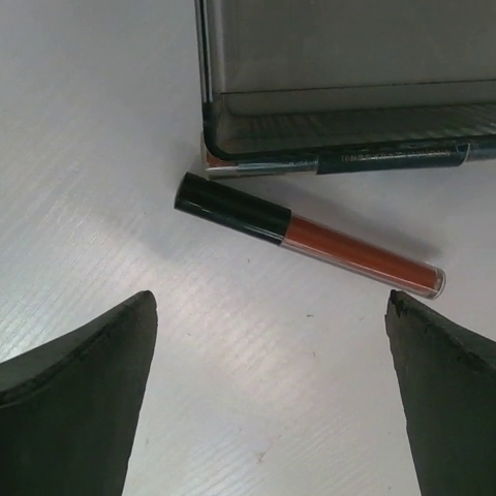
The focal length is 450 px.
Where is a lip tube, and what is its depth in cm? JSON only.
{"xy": [238, 211], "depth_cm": 15.1}
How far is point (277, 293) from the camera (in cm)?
17.7
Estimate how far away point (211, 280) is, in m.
0.172
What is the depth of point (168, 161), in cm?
15.2
